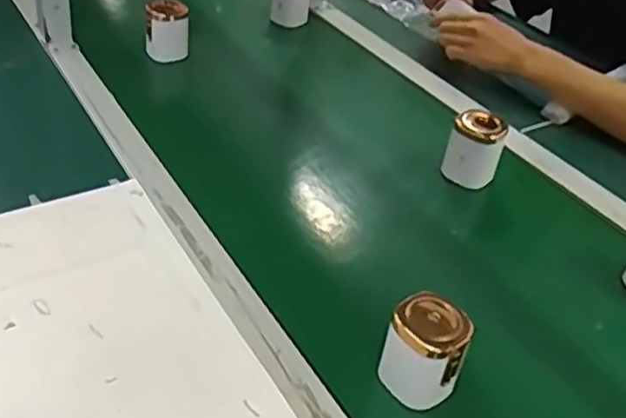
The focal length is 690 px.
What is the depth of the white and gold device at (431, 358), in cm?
54.1
